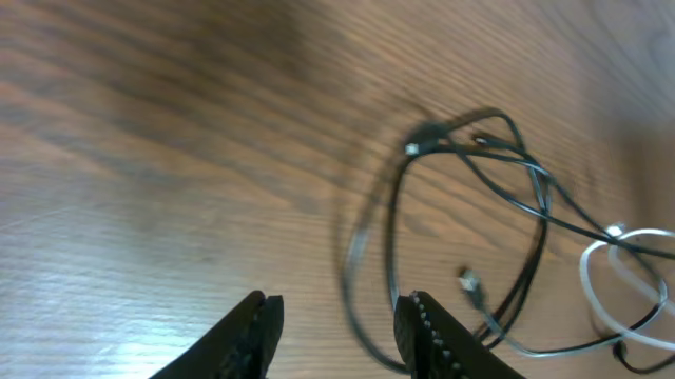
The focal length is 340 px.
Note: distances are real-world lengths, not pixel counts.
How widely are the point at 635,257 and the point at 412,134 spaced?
14.69 inches

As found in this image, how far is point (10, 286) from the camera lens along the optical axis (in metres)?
0.141

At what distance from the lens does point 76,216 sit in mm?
149

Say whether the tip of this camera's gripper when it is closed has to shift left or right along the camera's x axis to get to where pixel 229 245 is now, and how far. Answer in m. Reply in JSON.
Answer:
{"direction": "left", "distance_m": 0.058}

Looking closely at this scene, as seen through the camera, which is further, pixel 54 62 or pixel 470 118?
pixel 470 118

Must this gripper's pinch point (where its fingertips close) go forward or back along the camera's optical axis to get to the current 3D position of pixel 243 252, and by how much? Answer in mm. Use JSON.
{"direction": "forward", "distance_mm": 90}

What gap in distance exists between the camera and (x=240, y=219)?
0.602 feet

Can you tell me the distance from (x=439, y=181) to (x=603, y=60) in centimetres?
24.5

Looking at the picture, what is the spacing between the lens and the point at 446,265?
0.850ft

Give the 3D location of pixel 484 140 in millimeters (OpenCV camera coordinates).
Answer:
(112, -38, 264)

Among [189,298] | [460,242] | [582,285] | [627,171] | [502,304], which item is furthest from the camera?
[627,171]

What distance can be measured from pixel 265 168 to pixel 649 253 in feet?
1.632

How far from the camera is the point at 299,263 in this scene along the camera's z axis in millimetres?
201

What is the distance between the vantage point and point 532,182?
300 mm

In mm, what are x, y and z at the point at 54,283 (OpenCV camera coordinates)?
(-124, 41, 147)

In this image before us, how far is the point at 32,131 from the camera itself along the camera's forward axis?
0.140 m

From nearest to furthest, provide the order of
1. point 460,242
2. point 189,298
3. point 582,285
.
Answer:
point 189,298 < point 460,242 < point 582,285

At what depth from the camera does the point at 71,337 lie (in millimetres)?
152

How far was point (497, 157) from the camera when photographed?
0.273 meters

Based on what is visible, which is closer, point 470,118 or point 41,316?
point 41,316

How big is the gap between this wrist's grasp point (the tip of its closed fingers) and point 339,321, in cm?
13.3

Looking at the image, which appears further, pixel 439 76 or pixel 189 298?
pixel 439 76

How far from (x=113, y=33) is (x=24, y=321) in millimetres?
130

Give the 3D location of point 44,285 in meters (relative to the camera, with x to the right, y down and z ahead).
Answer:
(-0.127, 0.041, 0.146)

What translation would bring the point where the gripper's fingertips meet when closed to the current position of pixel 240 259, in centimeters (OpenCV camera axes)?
(-5.3, 0.4, 9.0)

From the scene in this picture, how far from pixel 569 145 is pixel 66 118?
0.379m

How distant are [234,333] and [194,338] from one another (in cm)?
13.0
